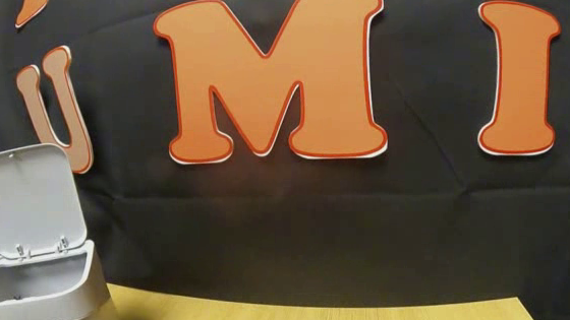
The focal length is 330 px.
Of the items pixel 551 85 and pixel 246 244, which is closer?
pixel 551 85

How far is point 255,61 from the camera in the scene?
1.645ft

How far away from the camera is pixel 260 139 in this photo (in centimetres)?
54.2

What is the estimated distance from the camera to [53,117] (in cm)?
59.2

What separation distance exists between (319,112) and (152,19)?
35.9 cm

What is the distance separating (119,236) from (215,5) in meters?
0.571

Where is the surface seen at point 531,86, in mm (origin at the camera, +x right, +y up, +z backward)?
(400, 153, -422)

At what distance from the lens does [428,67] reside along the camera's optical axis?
456 millimetres

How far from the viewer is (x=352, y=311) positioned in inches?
24.60

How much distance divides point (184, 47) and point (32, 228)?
44.3cm

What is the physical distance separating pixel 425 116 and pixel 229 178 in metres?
0.351

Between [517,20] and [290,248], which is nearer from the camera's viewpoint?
[517,20]

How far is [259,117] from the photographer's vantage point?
20.88 inches

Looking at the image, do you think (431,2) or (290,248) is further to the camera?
(290,248)

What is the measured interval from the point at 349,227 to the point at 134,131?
44.7 centimetres

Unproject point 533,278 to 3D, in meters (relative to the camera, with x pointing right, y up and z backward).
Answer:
(0.544, -0.280, -0.524)

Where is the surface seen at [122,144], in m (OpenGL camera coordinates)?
(-0.317, 0.041, -0.592)

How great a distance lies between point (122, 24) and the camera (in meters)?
0.525

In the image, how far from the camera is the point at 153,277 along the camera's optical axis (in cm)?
68.8

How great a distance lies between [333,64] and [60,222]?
0.538 meters

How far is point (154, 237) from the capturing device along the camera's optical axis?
0.645 meters
